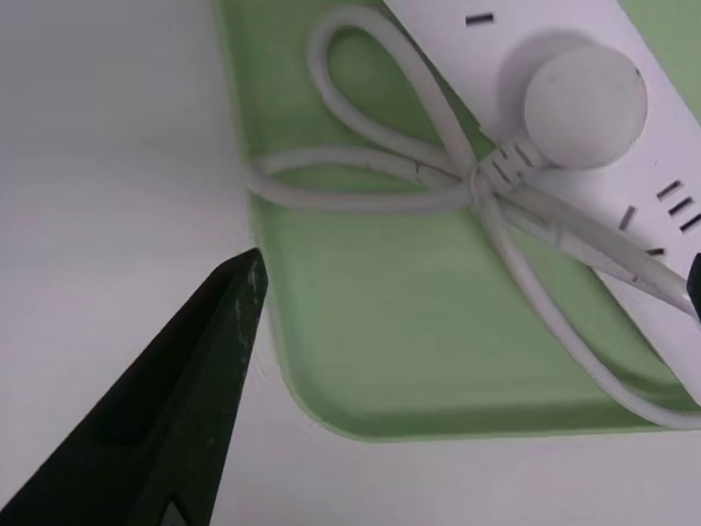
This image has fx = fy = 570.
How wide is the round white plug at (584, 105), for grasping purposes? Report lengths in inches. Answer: 1.2 in
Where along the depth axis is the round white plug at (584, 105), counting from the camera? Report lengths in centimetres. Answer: 14.4 cm
